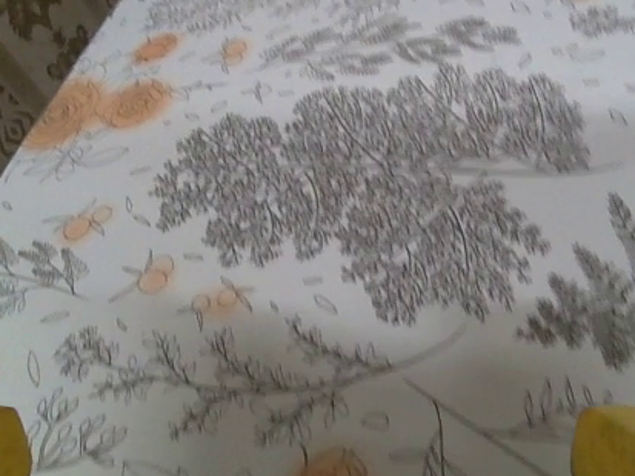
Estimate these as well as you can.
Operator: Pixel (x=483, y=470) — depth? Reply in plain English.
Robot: Somewhere near 14.6 cm.
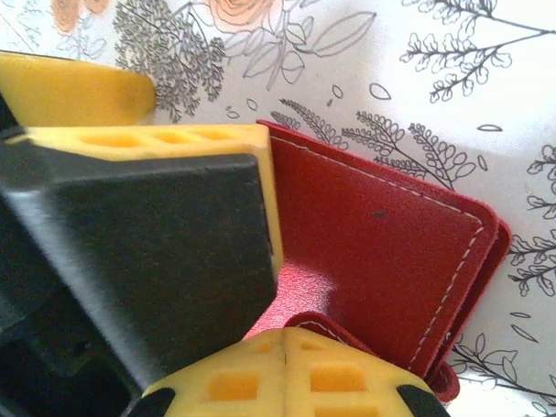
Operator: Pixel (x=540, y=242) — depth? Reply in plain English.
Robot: Somewhere near 7.9 cm.
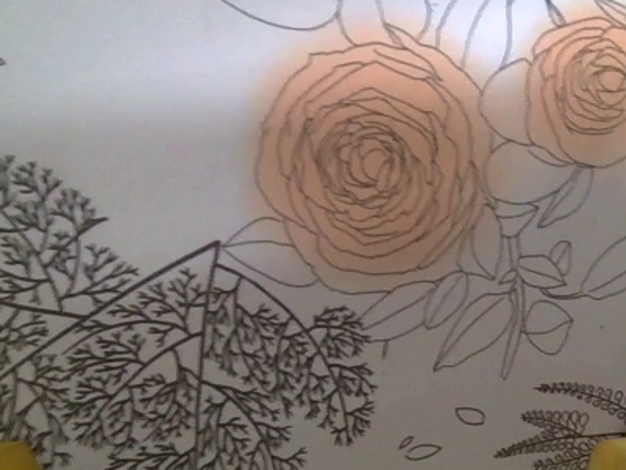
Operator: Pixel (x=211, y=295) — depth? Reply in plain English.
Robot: Somewhere near 9.7 cm.
